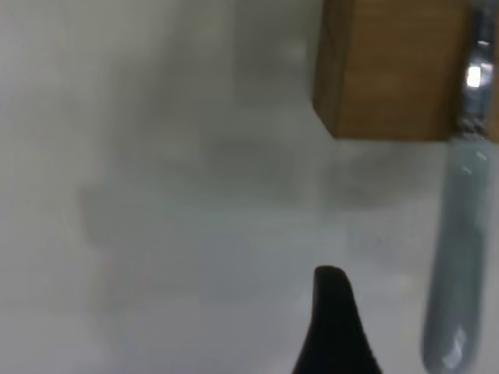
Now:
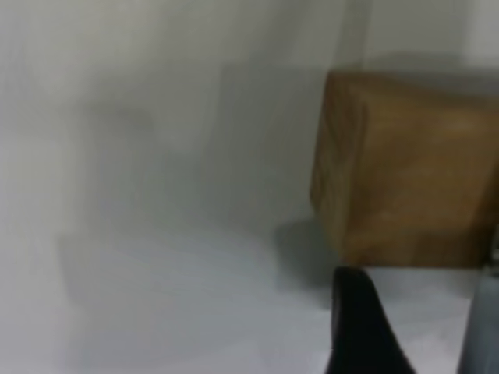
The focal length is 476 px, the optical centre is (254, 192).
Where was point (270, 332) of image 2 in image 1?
[284, 250]
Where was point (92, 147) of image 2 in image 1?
[130, 83]
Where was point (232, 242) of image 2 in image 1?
[249, 168]
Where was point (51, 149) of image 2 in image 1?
[96, 85]
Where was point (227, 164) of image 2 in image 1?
[243, 96]
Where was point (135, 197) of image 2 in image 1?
[166, 127]
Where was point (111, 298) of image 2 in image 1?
[147, 220]
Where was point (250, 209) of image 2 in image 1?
[264, 138]
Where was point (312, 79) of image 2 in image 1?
[314, 18]
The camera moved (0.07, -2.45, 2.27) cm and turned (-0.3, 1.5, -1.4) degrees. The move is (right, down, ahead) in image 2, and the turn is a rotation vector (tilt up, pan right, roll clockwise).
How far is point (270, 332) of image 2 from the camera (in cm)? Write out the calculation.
Same point in image 1: (284, 250)
Lens distortion: small
With the camera's turn undone = (284, 250) rotated by (0.3, -1.5, 1.4) degrees = (270, 248)
Shift in y = 248 - 332 = -84 px
Pixels from centre = 248 - 192 = 56 px
Depth = (focal length · move down - pixels from centre · move ahead) / shift = (476 · (-2.45) - 56 · 2.27) / (-84) = (-1166.2 - 127.12) / (-84) = -1293.32 / (-84) = 15.4 cm
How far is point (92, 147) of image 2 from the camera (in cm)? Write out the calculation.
Same point in image 1: (130, 83)
Lens distortion: small
With the camera's turn undone = (130, 83) rotated by (0.3, -1.5, 1.4) degrees = (119, 76)
Shift in y = 76 - 147 = -71 px
Pixels from centre = 76 - 192 = -116 px
Depth = (focal length · move down - pixels from centre · move ahead) / shift = (476 · (-2.45) - (-116) · 2.27) / (-71) = (-1166.2 - (-263.32)) / (-71) = -902.88 / (-71) = 12.7 cm
